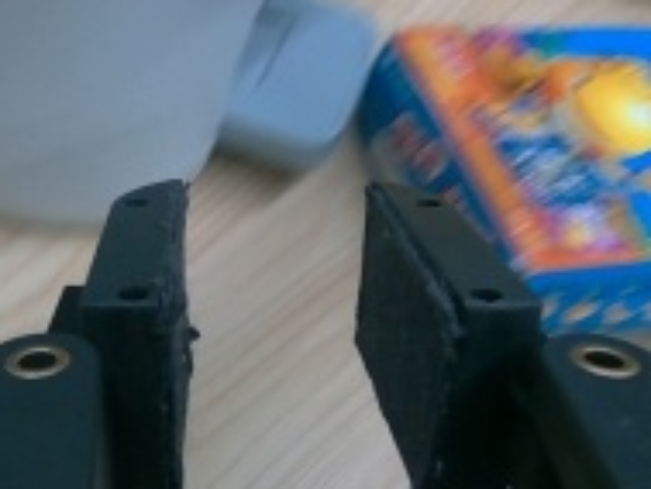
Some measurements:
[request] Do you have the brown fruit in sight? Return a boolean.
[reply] false
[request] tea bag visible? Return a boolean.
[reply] false
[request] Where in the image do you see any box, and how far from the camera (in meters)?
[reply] [628, 167], 0.233 m
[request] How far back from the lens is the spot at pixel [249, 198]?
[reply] 0.235 m
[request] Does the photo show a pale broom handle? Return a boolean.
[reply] false
